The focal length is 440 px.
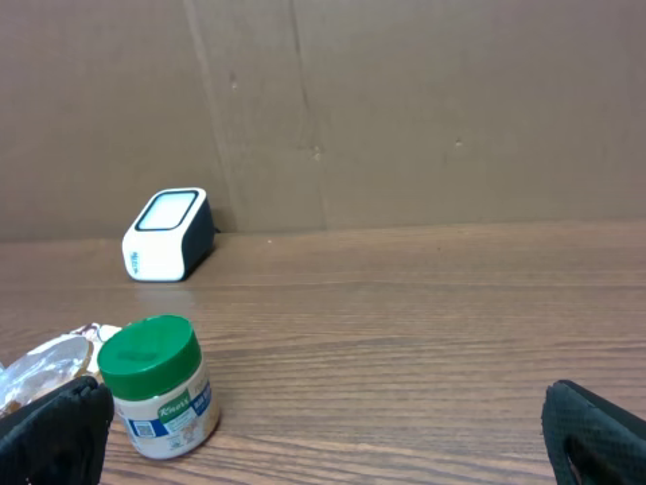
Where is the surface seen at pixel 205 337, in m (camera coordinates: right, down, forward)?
(-0.122, 0.098, 0.455)

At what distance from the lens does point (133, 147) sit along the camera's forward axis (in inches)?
27.32

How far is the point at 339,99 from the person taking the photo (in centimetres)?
58.1

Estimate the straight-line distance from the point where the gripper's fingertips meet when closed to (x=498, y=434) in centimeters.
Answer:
25.2

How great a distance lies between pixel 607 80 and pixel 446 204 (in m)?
0.238

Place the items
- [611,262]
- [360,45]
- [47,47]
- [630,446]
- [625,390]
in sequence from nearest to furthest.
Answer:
[630,446] → [625,390] → [611,262] → [360,45] → [47,47]

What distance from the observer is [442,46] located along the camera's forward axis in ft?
1.718

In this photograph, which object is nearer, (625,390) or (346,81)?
(625,390)

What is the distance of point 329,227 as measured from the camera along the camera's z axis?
67.0 cm

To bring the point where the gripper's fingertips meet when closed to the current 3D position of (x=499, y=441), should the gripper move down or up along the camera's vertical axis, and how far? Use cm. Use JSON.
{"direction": "down", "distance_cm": 9.9}

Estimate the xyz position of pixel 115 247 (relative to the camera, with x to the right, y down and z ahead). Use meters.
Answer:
(-0.343, 0.008, 0.730)

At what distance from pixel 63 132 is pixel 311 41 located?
1.455ft

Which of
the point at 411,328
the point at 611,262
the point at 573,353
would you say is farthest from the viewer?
the point at 611,262

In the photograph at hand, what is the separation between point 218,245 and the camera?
67.0cm

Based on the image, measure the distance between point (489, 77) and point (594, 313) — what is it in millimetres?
301

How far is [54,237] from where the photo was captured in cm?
82.6

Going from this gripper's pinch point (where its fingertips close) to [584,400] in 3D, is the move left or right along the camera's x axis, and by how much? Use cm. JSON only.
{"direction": "right", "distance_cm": 4.6}

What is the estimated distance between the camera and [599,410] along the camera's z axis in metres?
0.075

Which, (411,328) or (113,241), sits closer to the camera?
(411,328)

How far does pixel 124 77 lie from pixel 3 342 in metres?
0.390

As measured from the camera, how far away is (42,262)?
28.35 inches

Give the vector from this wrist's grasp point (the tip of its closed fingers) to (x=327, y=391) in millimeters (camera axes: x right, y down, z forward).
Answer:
(2, 87, 263)

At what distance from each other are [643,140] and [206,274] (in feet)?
1.885

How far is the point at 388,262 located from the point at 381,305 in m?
0.098

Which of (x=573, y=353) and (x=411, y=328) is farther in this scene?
(x=411, y=328)

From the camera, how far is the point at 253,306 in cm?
49.5

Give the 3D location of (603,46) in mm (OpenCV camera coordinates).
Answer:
(320, -223, 483)
